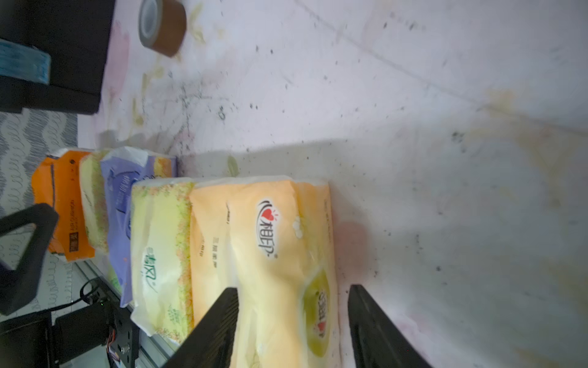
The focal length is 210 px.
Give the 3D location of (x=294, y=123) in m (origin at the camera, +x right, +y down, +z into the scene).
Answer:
(0.003, -0.039, 0.151)

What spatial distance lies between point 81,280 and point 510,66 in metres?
0.770

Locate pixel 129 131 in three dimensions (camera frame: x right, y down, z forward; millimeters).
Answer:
(-251, -69, 318)

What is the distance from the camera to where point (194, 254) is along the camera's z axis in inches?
5.65

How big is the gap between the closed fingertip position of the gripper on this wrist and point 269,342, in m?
0.030

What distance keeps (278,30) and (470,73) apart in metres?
0.127

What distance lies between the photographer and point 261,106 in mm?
168

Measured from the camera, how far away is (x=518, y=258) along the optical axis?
8.9cm

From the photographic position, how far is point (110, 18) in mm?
340

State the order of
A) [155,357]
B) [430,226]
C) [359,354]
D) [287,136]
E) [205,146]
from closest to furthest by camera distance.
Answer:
[359,354], [430,226], [287,136], [205,146], [155,357]

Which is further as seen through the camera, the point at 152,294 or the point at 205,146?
the point at 205,146

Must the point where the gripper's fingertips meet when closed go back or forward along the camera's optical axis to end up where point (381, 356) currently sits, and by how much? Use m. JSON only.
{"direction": "back", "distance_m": 0.032}

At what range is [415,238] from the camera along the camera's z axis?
0.110m

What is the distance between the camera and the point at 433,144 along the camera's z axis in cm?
10.5

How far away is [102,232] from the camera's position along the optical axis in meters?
0.256

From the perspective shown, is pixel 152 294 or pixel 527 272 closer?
pixel 527 272

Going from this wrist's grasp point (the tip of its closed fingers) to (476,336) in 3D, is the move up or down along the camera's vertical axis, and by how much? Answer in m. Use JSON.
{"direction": "down", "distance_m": 0.018}

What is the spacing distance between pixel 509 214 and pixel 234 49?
0.701ft

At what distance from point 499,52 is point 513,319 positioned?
4.32 inches

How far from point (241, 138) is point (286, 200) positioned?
0.101 meters

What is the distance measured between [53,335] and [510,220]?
1.741 ft

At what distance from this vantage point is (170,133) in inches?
9.81

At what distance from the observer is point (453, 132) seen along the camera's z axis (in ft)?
0.329

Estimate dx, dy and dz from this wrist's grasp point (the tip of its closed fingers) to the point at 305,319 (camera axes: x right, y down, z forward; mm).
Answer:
(6, 12, 4)

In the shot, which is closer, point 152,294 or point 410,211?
point 410,211

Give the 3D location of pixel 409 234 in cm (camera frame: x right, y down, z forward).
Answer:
(6.4, 2.8, 11.1)

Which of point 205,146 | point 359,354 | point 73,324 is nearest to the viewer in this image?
point 359,354
